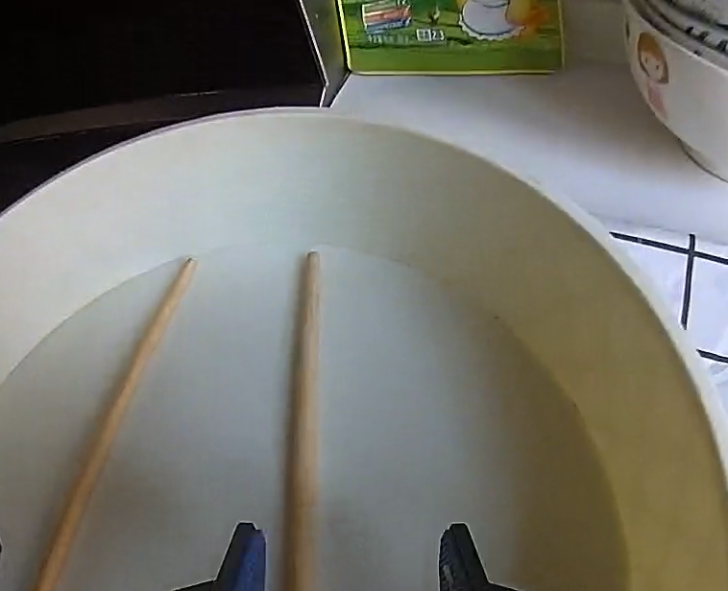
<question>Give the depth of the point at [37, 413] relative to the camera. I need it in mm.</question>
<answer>Looks like 207 mm.</answer>
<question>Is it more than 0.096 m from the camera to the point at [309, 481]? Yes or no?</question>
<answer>yes</answer>
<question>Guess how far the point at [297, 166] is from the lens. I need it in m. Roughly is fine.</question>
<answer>0.20 m.</answer>
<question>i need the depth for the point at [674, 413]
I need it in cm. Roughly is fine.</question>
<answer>It's 11 cm away.</answer>
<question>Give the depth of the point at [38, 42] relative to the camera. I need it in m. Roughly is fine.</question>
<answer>That's 0.34 m.</answer>
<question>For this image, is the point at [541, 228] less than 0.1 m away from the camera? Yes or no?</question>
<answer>no</answer>
